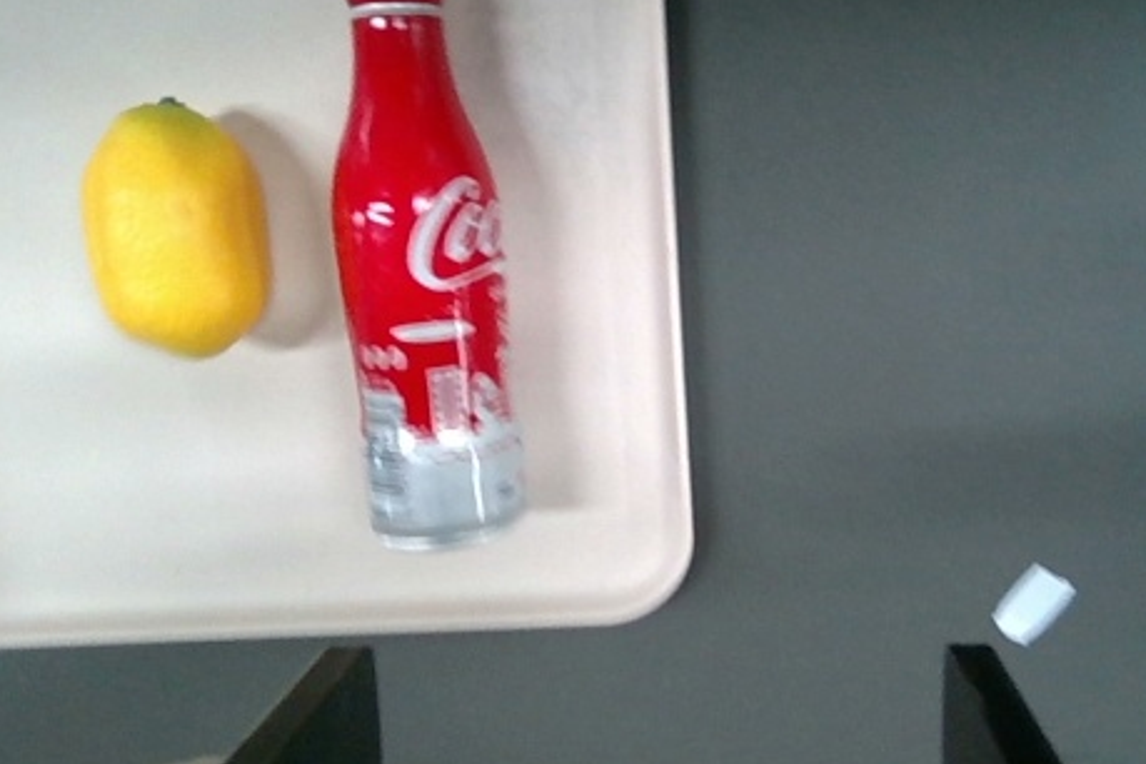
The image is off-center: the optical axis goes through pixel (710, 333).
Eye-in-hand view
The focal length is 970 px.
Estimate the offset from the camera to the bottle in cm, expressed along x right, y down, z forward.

(-8.6, -0.6, 28.8)

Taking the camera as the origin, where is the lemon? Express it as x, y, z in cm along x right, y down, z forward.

(-16.5, -3.4, 29.3)

